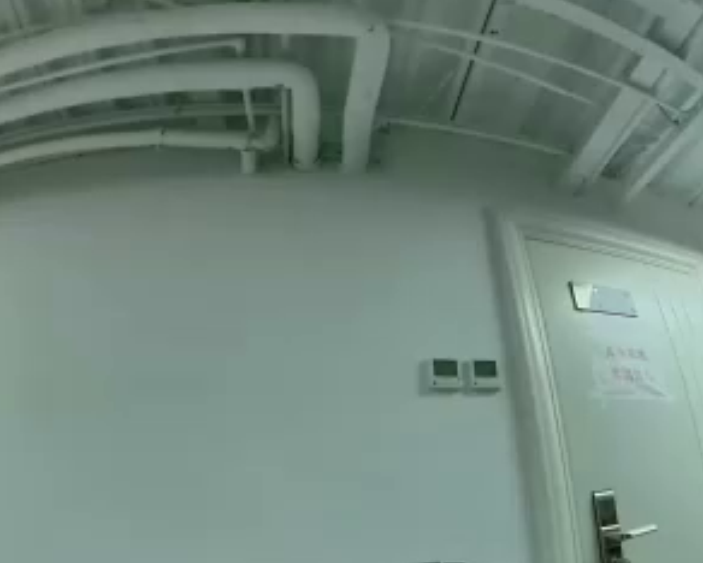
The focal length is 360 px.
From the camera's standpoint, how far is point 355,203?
4.268 feet

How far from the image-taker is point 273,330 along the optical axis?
3.263 feet

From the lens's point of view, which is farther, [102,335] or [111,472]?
[102,335]

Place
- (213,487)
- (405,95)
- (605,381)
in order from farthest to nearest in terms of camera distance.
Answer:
1. (405,95)
2. (605,381)
3. (213,487)

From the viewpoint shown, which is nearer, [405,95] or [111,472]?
[111,472]

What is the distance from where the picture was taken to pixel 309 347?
0.966m

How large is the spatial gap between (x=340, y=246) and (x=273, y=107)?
1.985 feet

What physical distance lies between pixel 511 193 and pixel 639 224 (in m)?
0.697

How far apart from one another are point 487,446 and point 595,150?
1295 mm

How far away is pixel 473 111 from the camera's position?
1.571m

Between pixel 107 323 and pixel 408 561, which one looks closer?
pixel 408 561

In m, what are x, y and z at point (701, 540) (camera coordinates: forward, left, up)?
(0.607, -1.100, -0.763)

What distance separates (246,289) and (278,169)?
533 millimetres

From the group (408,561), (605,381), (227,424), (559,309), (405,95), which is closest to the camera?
(408,561)

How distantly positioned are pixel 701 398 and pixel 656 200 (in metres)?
1.169

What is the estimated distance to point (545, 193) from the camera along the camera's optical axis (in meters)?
1.451

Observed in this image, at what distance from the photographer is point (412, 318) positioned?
103.1 cm

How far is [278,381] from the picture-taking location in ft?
2.979

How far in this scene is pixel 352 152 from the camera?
4.355ft

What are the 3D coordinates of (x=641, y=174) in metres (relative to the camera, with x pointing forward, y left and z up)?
(1.436, -1.323, 0.605)

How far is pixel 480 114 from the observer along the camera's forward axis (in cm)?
158.2

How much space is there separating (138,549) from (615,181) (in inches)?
93.36

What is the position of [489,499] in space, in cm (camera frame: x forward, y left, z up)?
(72.5, -32.5, -52.2)
